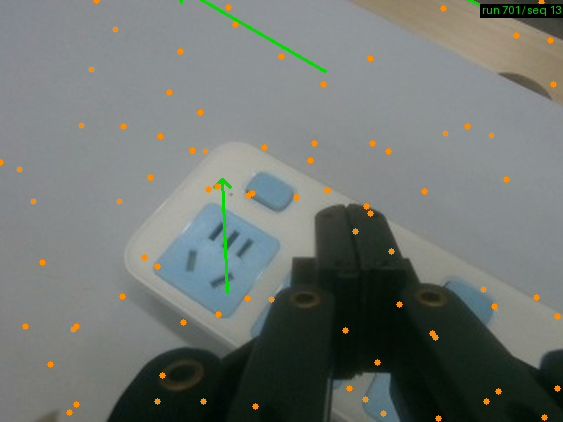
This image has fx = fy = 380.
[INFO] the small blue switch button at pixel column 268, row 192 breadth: 12 millimeters
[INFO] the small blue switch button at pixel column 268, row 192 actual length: 19 millimeters
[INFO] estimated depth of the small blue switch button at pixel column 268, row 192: 151 millimeters
